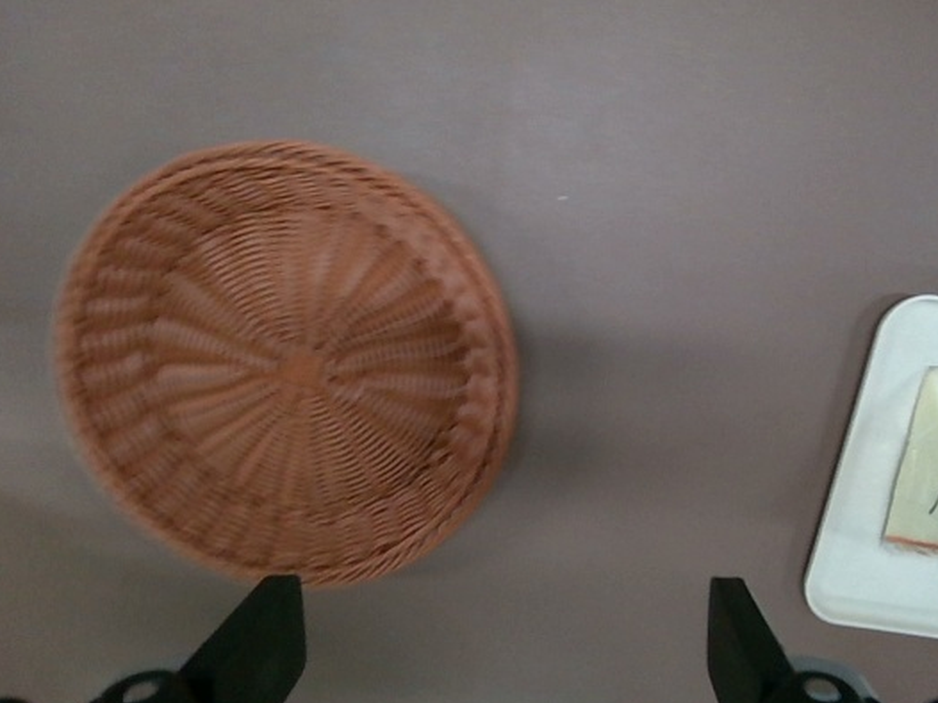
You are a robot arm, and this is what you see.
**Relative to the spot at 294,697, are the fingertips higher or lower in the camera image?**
The fingertips are higher in the camera image.

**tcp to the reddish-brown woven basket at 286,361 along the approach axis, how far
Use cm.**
Looks like 32.2 cm.

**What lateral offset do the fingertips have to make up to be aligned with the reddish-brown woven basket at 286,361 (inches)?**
7.0 in to the left, more or less.

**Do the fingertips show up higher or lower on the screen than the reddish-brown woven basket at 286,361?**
The fingertips are lower in the frame.

